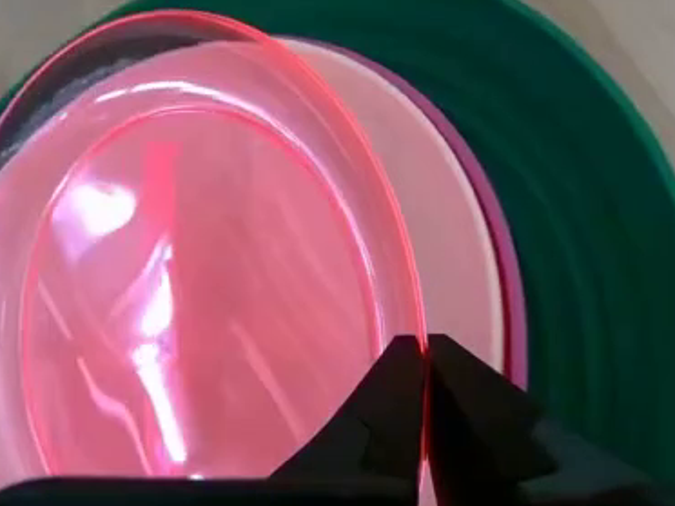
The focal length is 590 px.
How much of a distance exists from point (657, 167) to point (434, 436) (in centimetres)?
8.4

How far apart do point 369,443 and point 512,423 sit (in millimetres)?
18

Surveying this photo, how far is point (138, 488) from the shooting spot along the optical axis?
3.5cm

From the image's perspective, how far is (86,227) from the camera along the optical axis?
0.173 m

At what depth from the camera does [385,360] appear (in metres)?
0.091

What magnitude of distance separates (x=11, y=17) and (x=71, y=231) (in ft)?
0.605

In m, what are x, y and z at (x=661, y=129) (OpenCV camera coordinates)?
(0.090, -0.034, 0.159)

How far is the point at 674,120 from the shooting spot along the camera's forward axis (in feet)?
0.520

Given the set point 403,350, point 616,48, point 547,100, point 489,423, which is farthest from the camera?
point 616,48

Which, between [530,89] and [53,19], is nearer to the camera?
[530,89]

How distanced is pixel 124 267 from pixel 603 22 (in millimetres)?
160

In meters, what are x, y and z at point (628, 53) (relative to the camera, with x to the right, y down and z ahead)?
(0.086, -0.059, 0.170)

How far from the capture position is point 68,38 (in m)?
0.274

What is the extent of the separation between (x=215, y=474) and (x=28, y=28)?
0.810 ft

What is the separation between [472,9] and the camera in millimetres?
162

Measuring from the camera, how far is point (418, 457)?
0.206ft

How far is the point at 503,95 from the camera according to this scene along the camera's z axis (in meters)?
0.156

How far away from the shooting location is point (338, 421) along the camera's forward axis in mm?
70

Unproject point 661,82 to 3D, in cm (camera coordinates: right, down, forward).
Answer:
(9.3, -4.9, 16.3)

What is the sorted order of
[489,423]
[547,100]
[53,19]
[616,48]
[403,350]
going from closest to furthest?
[489,423] < [403,350] < [547,100] < [616,48] < [53,19]

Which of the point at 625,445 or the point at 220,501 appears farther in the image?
the point at 625,445
